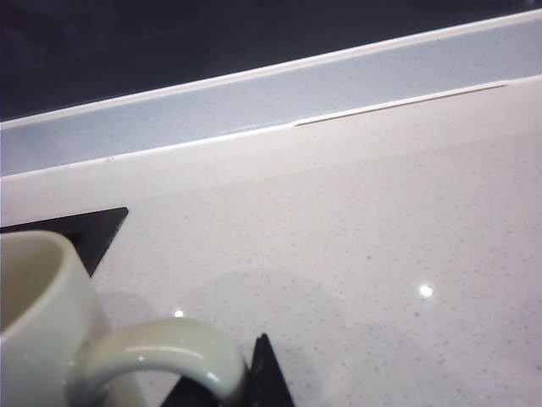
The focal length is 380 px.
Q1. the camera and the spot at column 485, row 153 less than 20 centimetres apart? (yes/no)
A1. No.

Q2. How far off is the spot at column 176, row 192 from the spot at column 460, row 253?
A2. 21.4 centimetres.

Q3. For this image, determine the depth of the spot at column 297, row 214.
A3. 25.5 centimetres.

